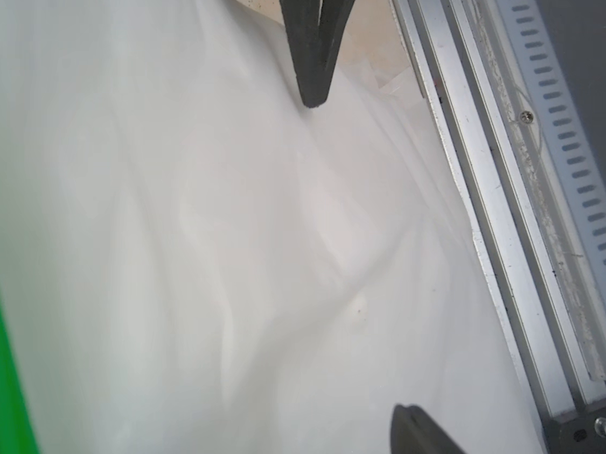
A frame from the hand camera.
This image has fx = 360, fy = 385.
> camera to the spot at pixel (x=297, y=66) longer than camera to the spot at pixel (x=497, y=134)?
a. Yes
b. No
b. No
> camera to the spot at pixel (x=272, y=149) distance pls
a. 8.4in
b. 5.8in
b. 5.8in
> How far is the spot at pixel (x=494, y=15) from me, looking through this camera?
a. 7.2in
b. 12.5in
b. 12.5in
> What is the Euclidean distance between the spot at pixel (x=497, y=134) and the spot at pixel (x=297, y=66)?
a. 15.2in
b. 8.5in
b. 8.5in
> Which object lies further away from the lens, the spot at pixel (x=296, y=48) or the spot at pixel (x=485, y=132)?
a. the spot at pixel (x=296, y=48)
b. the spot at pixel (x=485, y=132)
b. the spot at pixel (x=485, y=132)
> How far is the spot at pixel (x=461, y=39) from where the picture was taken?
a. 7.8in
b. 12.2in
b. 12.2in
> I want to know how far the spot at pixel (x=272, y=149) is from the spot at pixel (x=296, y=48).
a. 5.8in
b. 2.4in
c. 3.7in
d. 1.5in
d. 1.5in
